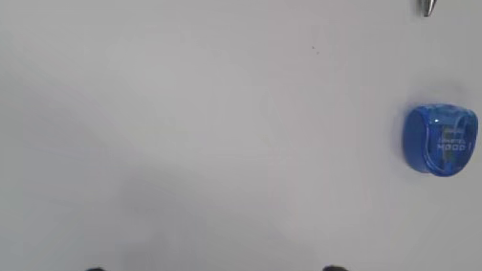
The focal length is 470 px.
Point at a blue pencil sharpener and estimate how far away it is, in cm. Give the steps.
Pixel: (439, 140)
Edges: (430, 173), (447, 105)
Apparent size = √((447 - 430)² + (173 - 105)²) = 70 px
True size ≈ 3.8 cm
Depth = focal length × true size / apparent size = 470 × 3.8 / 70 = 25.5 cm
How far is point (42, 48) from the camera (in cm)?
22.4
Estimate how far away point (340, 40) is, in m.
0.256
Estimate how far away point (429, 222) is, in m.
0.290
